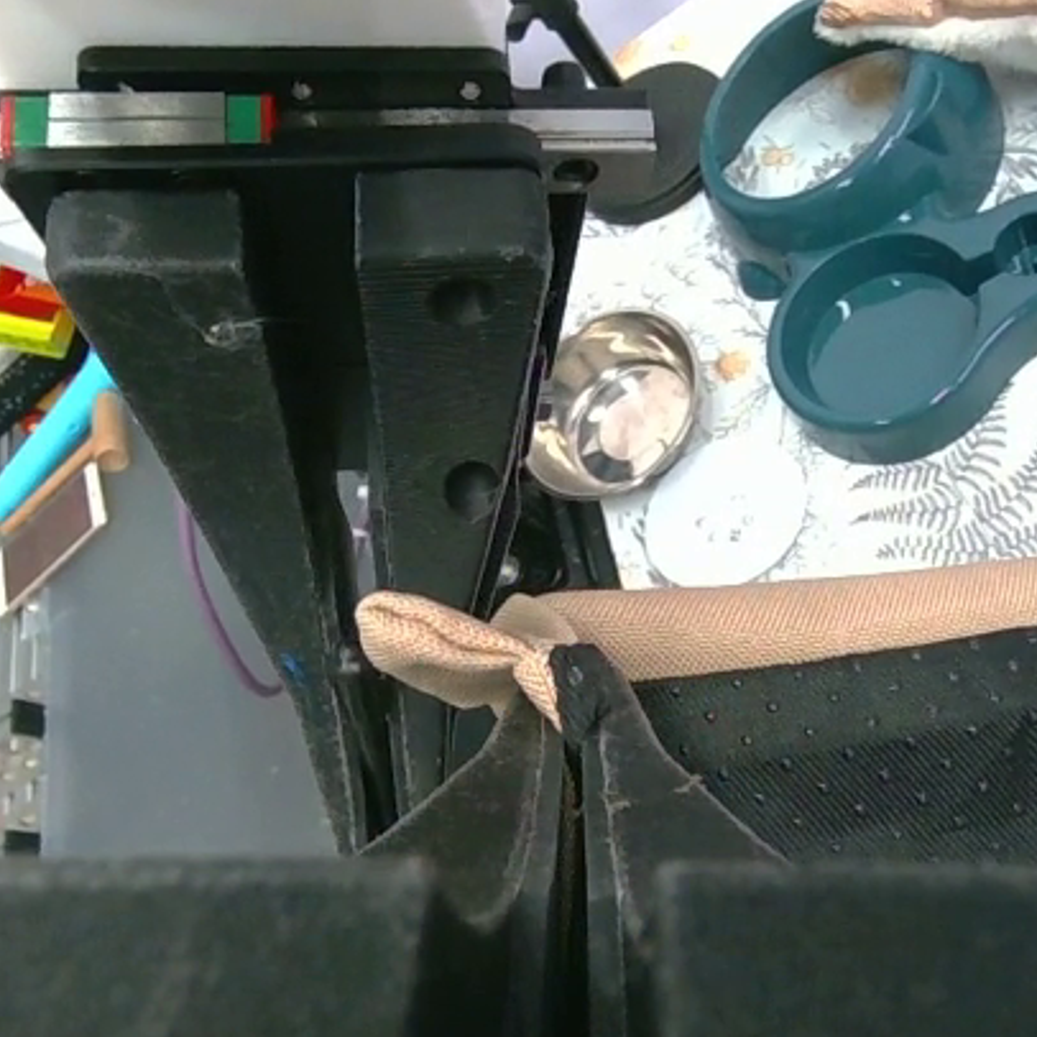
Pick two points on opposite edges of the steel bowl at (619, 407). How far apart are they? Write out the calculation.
True size: about 11.0 cm
Edge pixels: (597, 497), (643, 312)
Apparent size = sqrt((643 - 597)^2 + (497 - 312)^2) = 191 px
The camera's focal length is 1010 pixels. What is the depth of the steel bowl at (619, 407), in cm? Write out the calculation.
Depth = focal length * true size / apparent size = 1010 * 11.0 / 191 = 58.2 cm
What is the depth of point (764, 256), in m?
0.55
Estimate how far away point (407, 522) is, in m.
0.14
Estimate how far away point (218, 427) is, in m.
0.13
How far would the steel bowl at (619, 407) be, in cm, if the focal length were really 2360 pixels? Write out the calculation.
Depth = focal length * true size / apparent size = 2360 * 11.0 / 191 = 135.9 cm
